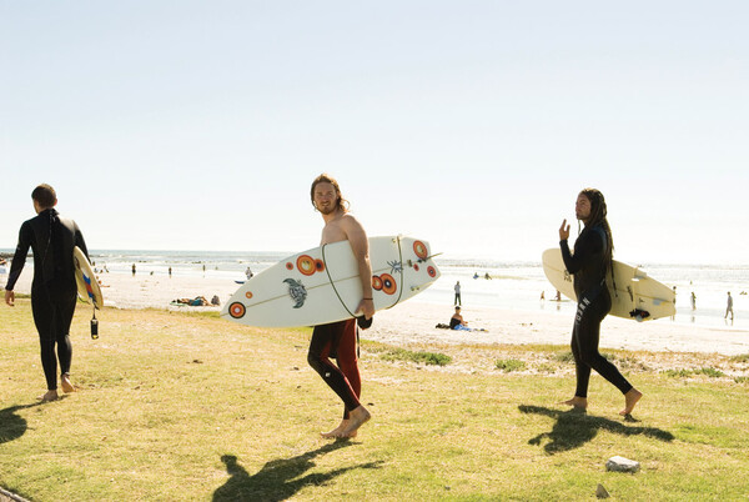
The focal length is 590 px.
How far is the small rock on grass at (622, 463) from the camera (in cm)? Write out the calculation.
Opposite edges: (605, 463), (640, 465)
Real size ≈ 26.4 cm
Size in pixels = sqrt((640 - 605)^2 + (465 - 463)^2) = 35 px
Depth = focal length * real size / size in pixels = 590 * 26.4 / 35 = 445.0 cm
